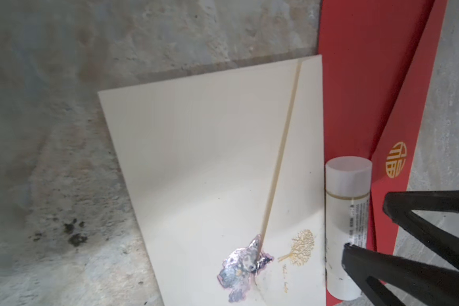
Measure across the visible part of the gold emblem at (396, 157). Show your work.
Real size ≈ 2.5 cm
Endpoints: (388, 175), (404, 143)
Size in the image = √((404 − 388)² + (175 − 143)²) = 36 px
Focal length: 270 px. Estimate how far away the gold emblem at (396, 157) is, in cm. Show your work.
Distance = focal length × real size ÷ size in the image = 270 × 2.5 ÷ 36 = 18.8 cm
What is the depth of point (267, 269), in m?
0.164
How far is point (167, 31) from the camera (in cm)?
10.7
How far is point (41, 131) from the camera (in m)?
0.096
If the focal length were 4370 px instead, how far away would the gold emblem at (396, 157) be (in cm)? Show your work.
Distance = focal length × real size ÷ size in the image = 4370 × 2.5 ÷ 36 = 303.5 cm
